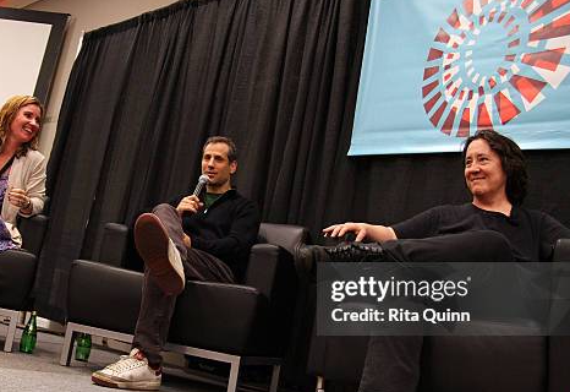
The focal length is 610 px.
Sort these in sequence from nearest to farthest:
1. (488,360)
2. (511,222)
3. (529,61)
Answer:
(488,360)
(511,222)
(529,61)

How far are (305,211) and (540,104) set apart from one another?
1146mm

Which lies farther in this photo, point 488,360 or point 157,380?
point 157,380

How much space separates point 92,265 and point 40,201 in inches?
22.5

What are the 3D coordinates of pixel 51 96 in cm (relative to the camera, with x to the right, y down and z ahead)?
(-199, -85, 516)

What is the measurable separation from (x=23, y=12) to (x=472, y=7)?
3.66m

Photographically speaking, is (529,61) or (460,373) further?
(529,61)

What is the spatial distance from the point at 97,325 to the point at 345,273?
3.52 ft

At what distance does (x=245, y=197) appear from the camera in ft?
9.65

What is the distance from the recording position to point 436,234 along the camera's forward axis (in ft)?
7.37

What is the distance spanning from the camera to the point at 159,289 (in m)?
2.17

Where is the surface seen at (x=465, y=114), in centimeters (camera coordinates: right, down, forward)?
(77, -35, 270)

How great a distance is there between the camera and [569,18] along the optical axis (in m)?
2.49

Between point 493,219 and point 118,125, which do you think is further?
point 118,125

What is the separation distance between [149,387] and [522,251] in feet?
4.45

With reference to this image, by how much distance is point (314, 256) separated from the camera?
69.8 inches

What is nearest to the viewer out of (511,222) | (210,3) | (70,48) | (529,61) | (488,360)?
(488,360)

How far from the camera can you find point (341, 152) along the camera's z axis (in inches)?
120

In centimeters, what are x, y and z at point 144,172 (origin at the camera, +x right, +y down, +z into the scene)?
(-93, -16, 401)

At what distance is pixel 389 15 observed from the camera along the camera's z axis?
9.92 feet

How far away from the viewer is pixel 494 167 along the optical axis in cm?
225

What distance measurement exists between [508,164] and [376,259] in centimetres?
82

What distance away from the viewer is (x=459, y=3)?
2.83 meters
